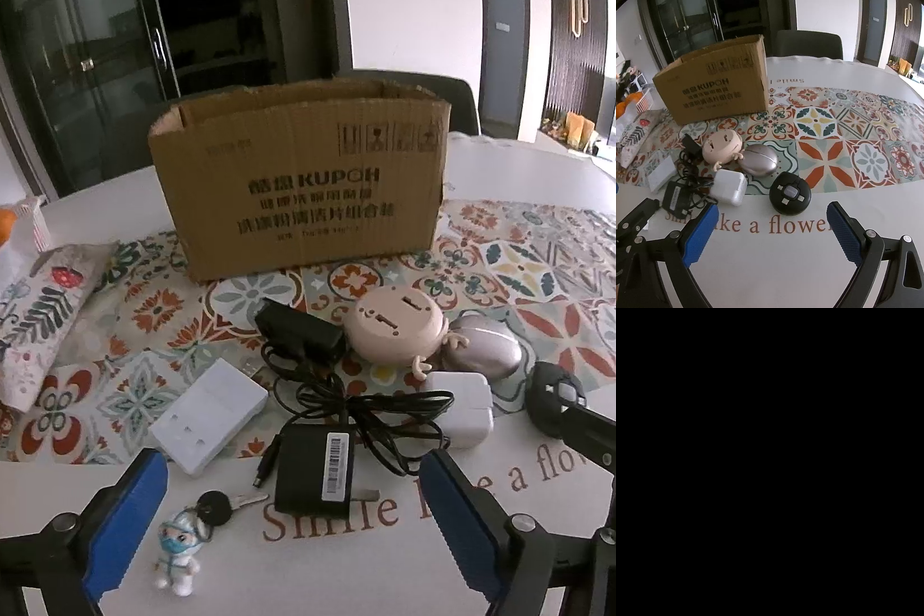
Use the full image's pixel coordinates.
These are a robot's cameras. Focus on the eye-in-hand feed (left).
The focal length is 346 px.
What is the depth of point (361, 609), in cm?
15.2
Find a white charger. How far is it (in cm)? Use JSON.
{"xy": [462, 406], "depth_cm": 18.7}
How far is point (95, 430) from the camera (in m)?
0.237
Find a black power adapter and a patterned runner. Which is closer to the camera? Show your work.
Black power adapter: at (315, 473), depth ≈ 17.5 cm
Patterned runner: at (577, 290), depth ≈ 26.7 cm
Comparison: 17.5 < 26.7
Closer to the camera: black power adapter
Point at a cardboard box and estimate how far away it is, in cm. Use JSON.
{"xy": [301, 184], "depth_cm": 24.0}
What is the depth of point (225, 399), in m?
0.224
